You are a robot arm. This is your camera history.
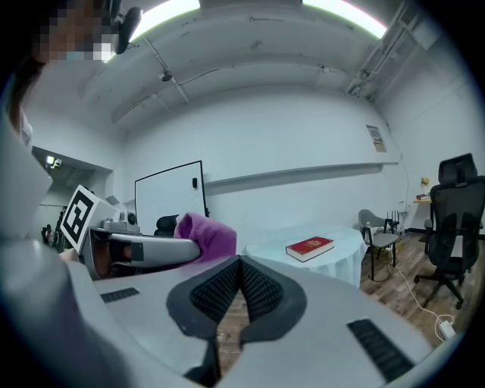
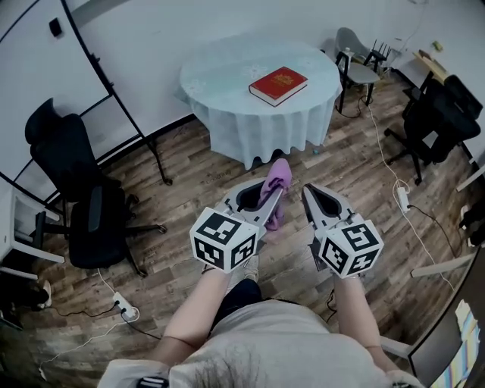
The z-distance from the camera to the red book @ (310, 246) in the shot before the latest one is 0.6 meters.
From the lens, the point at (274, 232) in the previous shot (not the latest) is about 1.3 meters away.
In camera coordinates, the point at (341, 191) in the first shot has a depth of 1.4 meters.
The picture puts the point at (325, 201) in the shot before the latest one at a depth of 1.4 meters.
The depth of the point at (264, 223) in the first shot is 1.4 meters.
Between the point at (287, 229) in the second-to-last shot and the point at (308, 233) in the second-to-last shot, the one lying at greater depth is the point at (287, 229) in the second-to-last shot.
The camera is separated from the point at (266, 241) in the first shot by 1.0 meters.
